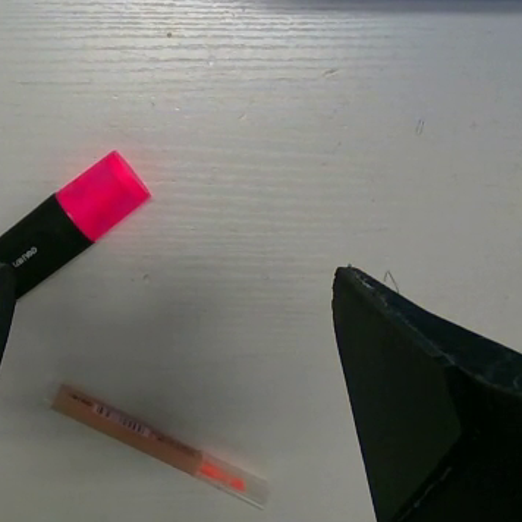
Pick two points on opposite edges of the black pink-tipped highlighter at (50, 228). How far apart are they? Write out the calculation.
Physical size ≈ 2.6 cm
Opposite edges: (35, 209), (73, 257)
Size in the image = √((73 − 35)² + (257 − 209)²) = 61 px
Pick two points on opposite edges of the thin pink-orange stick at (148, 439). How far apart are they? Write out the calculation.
Physical size ≈ 11.7 cm
Opposite edges: (55, 394), (266, 497)
Size in the image = √((266 − 55)² + (497 − 394)²) = 235 px
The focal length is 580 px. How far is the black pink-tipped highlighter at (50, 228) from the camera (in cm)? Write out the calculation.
Depth = focal length × physical size ÷ size in the image = 580 × 2.6 ÷ 61 = 24.7 cm
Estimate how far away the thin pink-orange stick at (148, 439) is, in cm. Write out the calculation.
Depth = focal length × physical size ÷ size in the image = 580 × 11.7 ÷ 235 = 28.9 cm
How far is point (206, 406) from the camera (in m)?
0.28
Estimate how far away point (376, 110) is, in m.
0.26
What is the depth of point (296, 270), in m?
0.27
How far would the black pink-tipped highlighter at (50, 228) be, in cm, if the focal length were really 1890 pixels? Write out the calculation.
Depth = focal length × physical size ÷ size in the image = 1890 × 2.6 ÷ 61 = 80.6 cm
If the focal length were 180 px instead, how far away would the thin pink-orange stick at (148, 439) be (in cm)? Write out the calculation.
Depth = focal length × physical size ÷ size in the image = 180 × 11.7 ÷ 235 = 9.0 cm
